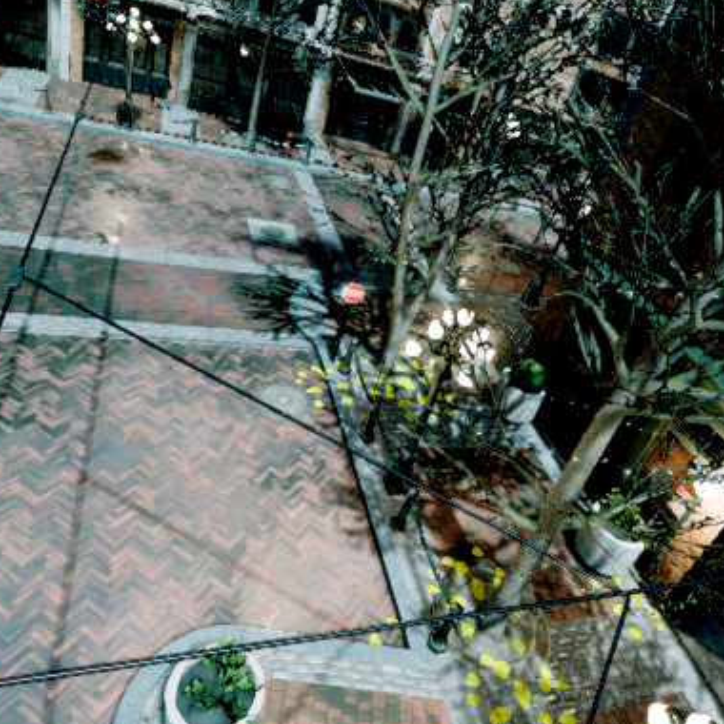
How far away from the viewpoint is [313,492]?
10.4m

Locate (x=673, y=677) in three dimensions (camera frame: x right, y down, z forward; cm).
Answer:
(470, 472, 899)

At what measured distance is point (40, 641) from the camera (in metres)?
7.70

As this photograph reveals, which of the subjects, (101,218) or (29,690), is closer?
(29,690)

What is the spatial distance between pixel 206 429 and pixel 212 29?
1849 cm

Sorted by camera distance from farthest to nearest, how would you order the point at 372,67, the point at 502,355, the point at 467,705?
the point at 372,67 > the point at 502,355 > the point at 467,705

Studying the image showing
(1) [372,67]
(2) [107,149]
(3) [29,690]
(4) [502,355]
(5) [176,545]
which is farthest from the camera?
(1) [372,67]

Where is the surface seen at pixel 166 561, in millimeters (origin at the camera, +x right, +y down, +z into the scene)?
(-2603, 2679, 8843)

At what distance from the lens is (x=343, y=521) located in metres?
10.1

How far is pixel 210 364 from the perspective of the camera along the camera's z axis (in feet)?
40.7

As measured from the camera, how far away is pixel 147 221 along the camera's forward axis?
16.4 m

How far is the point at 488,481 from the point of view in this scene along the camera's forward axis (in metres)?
11.5

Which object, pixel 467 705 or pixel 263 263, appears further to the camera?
pixel 263 263

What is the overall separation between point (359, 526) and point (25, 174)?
1332cm

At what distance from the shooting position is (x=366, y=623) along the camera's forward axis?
8.76 m

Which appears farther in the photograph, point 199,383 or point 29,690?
point 199,383

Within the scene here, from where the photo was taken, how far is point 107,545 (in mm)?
8837

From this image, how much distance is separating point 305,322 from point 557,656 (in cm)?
863

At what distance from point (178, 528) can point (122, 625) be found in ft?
5.02

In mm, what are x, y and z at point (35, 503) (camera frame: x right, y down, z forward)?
(-4436, 1916, 9098)

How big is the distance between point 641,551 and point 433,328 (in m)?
5.30

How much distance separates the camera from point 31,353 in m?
11.4

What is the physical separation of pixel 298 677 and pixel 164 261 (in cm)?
1029
